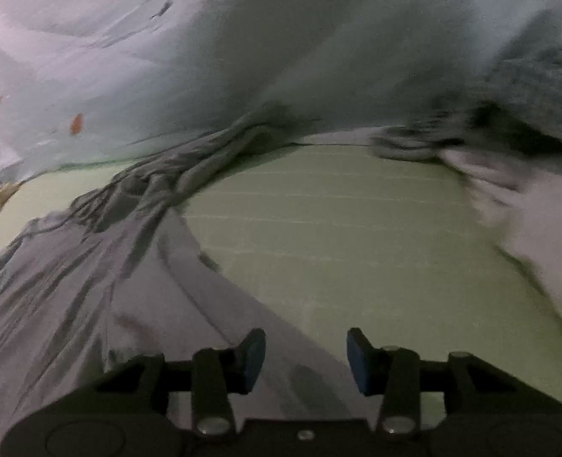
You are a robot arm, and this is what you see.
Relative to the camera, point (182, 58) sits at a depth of 14.6 in.
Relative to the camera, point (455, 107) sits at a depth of 13.3 in.
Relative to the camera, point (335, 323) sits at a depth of 7.6 in.
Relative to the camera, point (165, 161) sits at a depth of 14.4 in.
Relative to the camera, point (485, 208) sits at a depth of 8.8 in.
